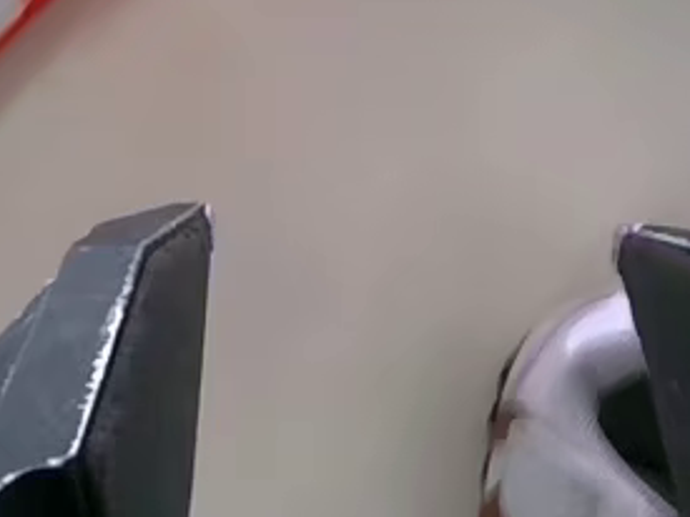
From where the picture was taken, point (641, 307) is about 4 inches away.
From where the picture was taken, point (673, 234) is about 4 inches away.
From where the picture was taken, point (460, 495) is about 8 inches away.
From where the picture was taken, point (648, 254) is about 4 inches away.
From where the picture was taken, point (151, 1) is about 10 inches away.
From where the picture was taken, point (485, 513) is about 8 inches away.
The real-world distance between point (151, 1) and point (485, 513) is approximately 6 inches.
